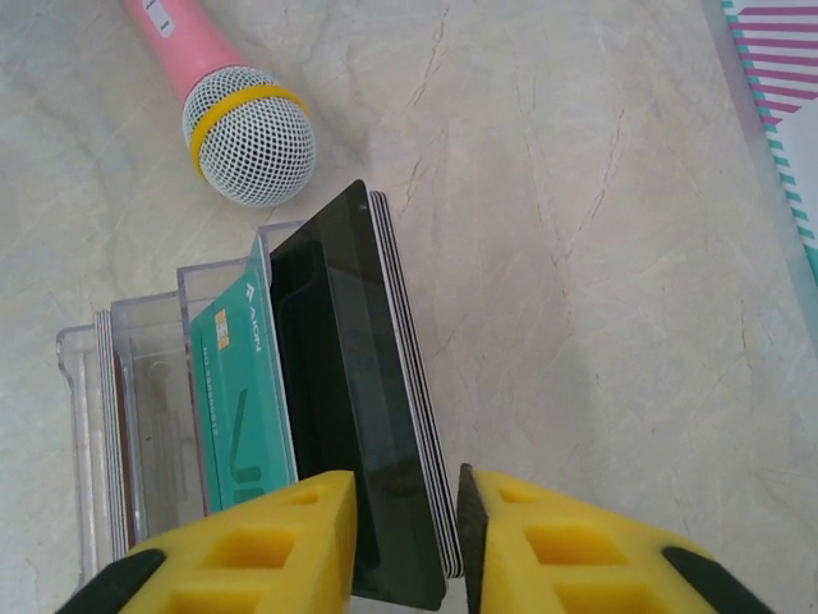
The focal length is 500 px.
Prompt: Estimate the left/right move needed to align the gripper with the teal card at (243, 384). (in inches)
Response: 1.7 to the left

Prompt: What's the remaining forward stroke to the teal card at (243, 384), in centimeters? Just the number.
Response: 4.3

